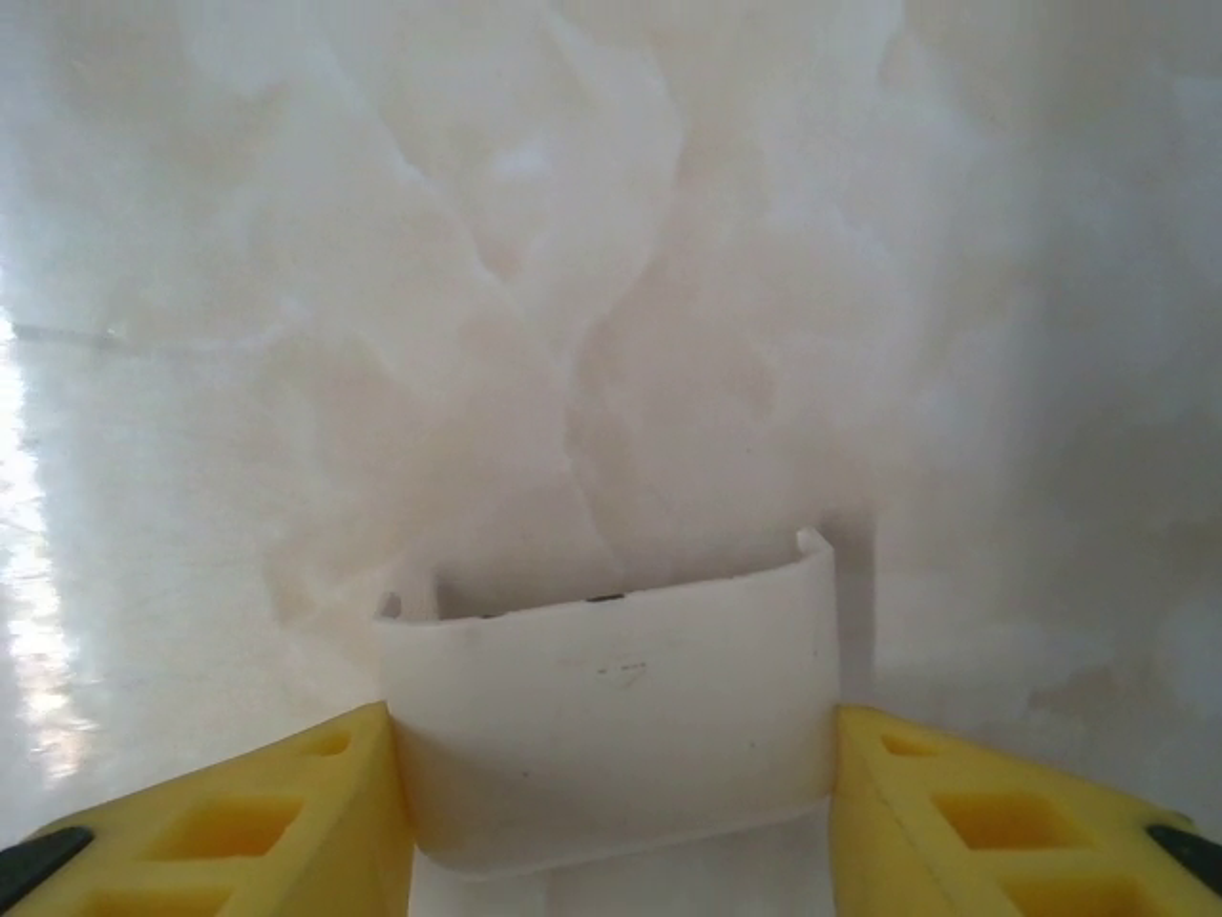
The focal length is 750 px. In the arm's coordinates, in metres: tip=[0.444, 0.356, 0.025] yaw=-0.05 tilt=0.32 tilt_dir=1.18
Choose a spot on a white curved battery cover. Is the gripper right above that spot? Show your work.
White curved battery cover: at (611, 717)
Going straight down, the gripper lands at: (616, 750)
Gap right in the image ≈ -0.001 m
Gap up in the image ≈ 0.008 m
Image right, in the arm's axes = (cos(yaw), sin(yaw)) = (cos(-0.05), sin(-0.05)) = (0.999, -0.050)
Image up, in the arm's axes = (-sin(yaw), cos(yaw)) = (0.050, 0.999)
Move = gap right * image right + gap up * image up = -0.001 * (0.999, -0.050) + 0.008 * (0.050, 0.999) = (-0.001, 0.008) m
Goal = tip + move = (0.444, 0.356) + (-0.001, 0.008) = (0.443, 0.364) m
Distance to move = sqrt((-0.001)^2 + 0.008^2) = 0.008 m
Lined up (within 0.02 m)? 0.008 < 0.02, so yes
